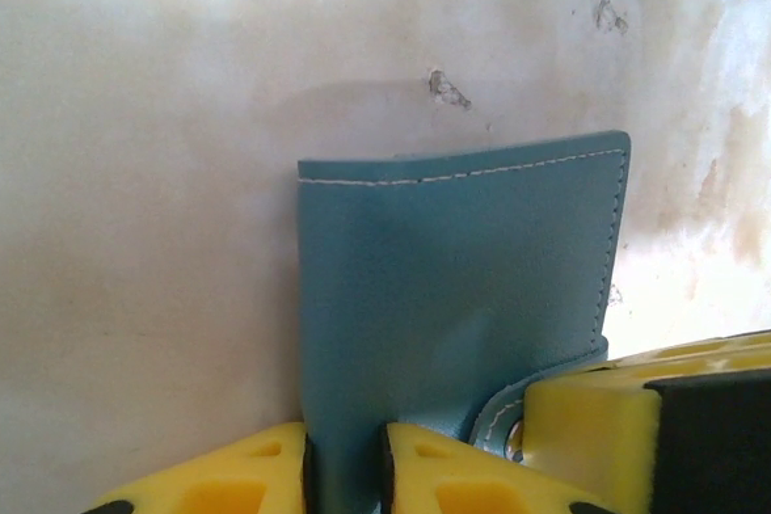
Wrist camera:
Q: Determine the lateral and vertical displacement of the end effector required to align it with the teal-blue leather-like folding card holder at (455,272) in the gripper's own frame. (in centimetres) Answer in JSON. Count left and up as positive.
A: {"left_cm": -1.7, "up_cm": 3.3}
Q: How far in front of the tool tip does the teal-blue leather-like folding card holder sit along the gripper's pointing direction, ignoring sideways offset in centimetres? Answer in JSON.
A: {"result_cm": 0.6}
